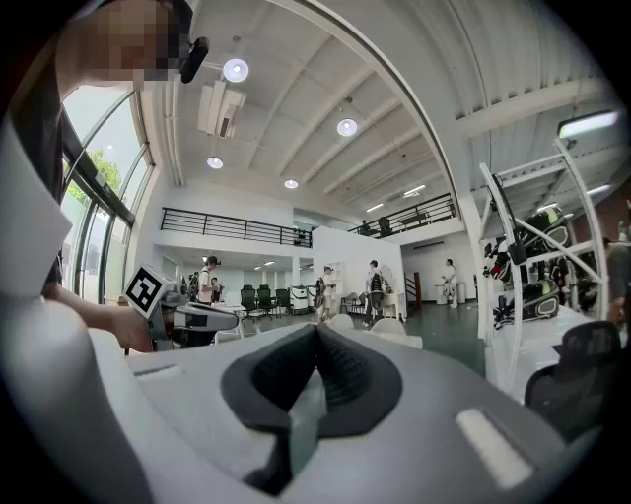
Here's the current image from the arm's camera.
Prompt: i need the depth for the point at (384,317)
(in metres) Number only.
Response: 3.68

Prompt: What's the camera depth reading for the point at (198,202)? (in metres) Number only.
Response: 4.72

Prompt: What's the distance to the point at (209,166) from the camera position? (in metres) Number only.
Response: 4.95

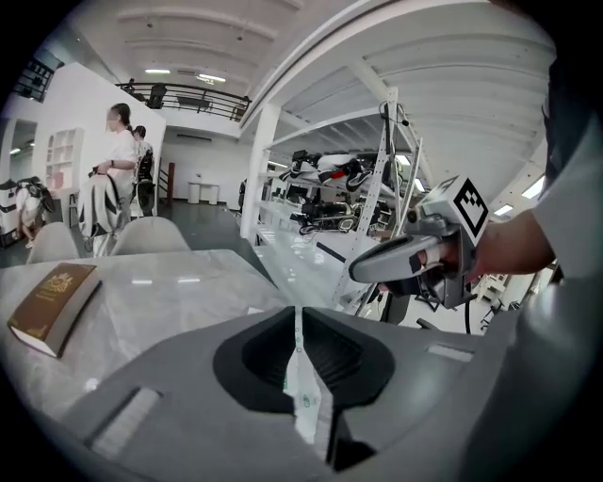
Prompt: i need the depth for the point at (197,219)
(in metres) Number only.
Response: 2.95

Prompt: What's the camera depth reading for the point at (234,281)? (in metres) Number only.
Response: 0.36

Prompt: What's the distance to the point at (399,278) from the camera position? (in metres) Number only.
Response: 0.13

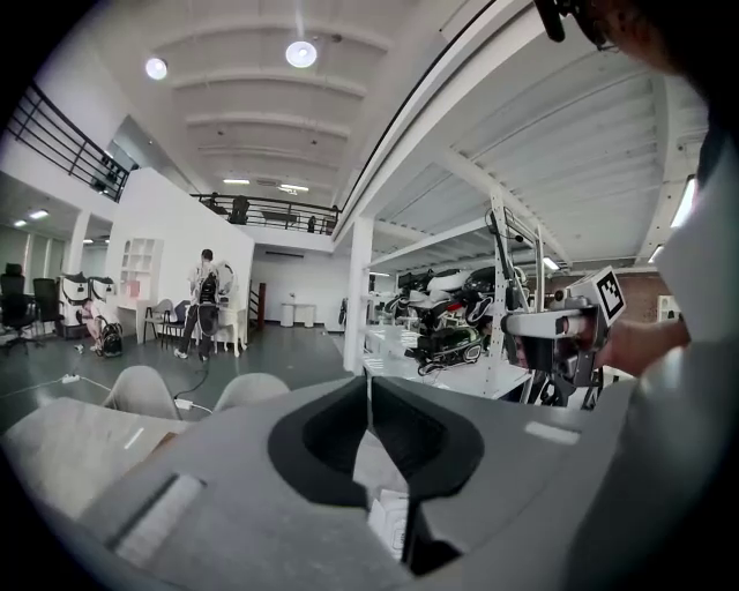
Prompt: i need the depth for the point at (245,186)
(in metres) Number only.
Response: 5.87

Prompt: What's the camera depth reading for the point at (219,241)? (in metres) Number only.
Response: 2.62

Prompt: What's the distance to the point at (443,207) from the camera position? (in metres) Number only.
Response: 2.52

